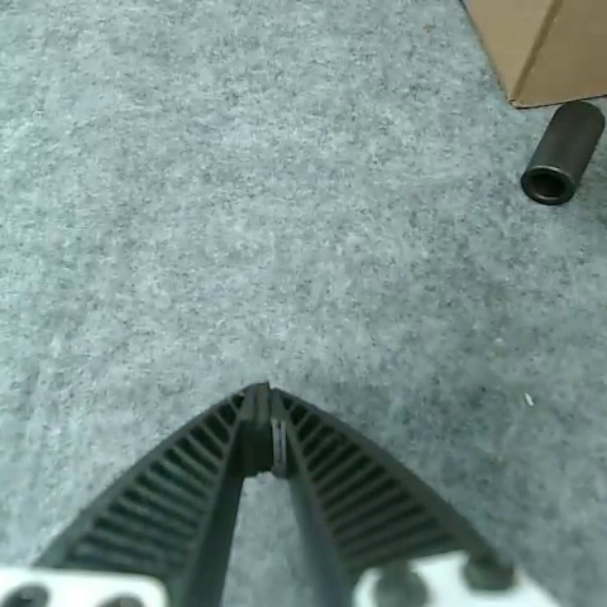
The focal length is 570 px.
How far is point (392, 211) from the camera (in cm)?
20.1
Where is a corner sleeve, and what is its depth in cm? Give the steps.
Pixel: (562, 152)
Edges: (539, 203), (588, 103)
Size in the image = sqrt((588 - 539)^2 + (203 - 103)^2) = 111 px
Physical size ≈ 3.9 cm
Distance from the camera = focal length * physical size / size in the image = 570 * 3.9 / 111 = 20.0 cm
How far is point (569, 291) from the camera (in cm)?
18.8
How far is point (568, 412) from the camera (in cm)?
17.2
